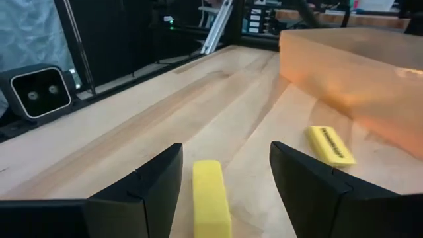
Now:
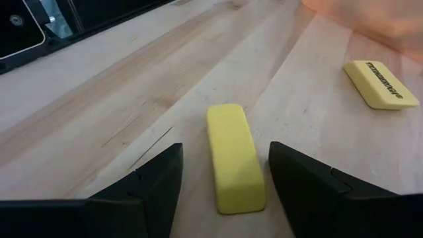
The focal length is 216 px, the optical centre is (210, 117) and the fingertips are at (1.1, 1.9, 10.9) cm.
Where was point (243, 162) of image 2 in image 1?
[216, 206]
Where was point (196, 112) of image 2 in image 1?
[184, 166]
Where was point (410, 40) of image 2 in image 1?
[357, 110]
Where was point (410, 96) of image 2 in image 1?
[349, 156]
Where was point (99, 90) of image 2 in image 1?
[109, 145]
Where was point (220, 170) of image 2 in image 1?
[198, 210]
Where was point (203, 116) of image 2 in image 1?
[189, 170]
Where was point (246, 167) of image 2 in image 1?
[218, 210]
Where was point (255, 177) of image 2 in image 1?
[224, 217]
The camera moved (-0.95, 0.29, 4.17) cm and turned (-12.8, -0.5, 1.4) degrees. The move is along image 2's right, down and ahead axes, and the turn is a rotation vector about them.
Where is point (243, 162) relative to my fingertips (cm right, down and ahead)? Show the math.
Match in image 1: (216, 206)
Lens distortion: small
With the camera's turn undone = (216, 206) rotated by (12.8, 0.5, -1.4) degrees = (219, 153)
Shift in x = 219 − 243 = -24 px
Pixels from centre = 219 − 210 = 9 px
Depth = (focal length × move right − pixels from centre × move ahead) / shift = (216 × (-0.95) − 9 × 4.17) / (-24) = (-205.2 − 37.53) / (-24) = -242.73 / (-24) = 10.1 cm
Right of the camera = (x − centre x) × depth / focal length = (243 − 210) × 10.1 / 216 = 1.5 cm
Down from the camera = (y − centre y) × depth / focal length = (162 − 117) × 10.1 / 216 = 2.1 cm
Offset = (right, down, depth) − fingertips = (1.5, 2.1, 10.1) − (1.1, 1.9, 10.9) = (0.4, 0.2, -0.8) cm
Between the fingers? yes
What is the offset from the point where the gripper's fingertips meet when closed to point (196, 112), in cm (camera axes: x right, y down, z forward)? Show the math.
Match in image 1: (184, 166)
Lens distortion: small
With the camera's turn undone = (184, 166) rotated by (12.8, 0.5, -1.4) degrees = (187, 117)
Shift in x = 187 − 196 = -9 px, too small to triangulate
Estimated depth ≈ 13.5 cm
Right of the camera = (x − centre x) × depth / focal length = (196 − 210) × 13.5 / 216 = -0.9 cm
Down from the camera = (y − centre y) × depth / focal length = (112 − 117) × 13.5 / 216 = -0.3 cm
Offset = (right, down, depth) − fingertips = (-0.9, -0.3, 13.5) − (1.1, 1.9, 10.9) = (-2.0, -2.2, 2.6) cm
Between the fingers? no
